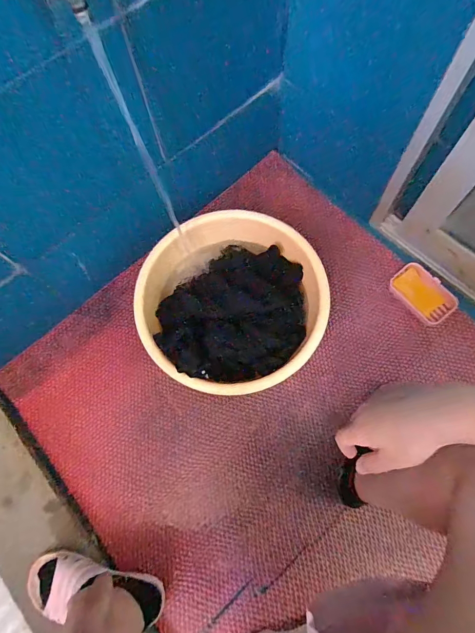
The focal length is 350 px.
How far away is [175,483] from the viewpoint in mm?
696

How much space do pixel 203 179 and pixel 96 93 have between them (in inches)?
11.12

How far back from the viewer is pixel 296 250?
2.300 feet

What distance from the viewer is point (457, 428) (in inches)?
11.10

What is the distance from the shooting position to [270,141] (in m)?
0.81

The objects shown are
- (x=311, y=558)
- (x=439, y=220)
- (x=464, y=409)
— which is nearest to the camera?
(x=464, y=409)

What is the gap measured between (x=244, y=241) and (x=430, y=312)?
1.410 feet

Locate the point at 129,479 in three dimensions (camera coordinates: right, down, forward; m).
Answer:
(-0.217, 0.328, 0.699)

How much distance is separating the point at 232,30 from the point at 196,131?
19.7 cm

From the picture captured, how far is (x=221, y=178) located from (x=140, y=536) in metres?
0.80

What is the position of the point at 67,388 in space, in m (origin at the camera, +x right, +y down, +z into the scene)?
(-0.373, 0.159, 0.765)

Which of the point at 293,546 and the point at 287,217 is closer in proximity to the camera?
the point at 293,546

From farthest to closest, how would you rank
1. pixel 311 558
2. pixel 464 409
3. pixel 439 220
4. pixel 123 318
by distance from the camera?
pixel 123 318 → pixel 439 220 → pixel 311 558 → pixel 464 409

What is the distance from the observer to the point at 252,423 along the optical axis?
0.72 metres

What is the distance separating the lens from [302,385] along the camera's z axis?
2.406 ft

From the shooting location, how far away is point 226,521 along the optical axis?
26.46 inches

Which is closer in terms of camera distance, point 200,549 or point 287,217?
point 200,549

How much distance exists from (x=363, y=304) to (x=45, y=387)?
0.73 metres

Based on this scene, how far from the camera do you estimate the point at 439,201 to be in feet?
2.20

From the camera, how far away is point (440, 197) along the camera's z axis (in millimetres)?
663

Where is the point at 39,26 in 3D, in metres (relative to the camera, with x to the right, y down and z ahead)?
(-0.312, -0.457, 0.550)

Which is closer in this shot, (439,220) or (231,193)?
(439,220)

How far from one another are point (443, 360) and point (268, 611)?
0.58m
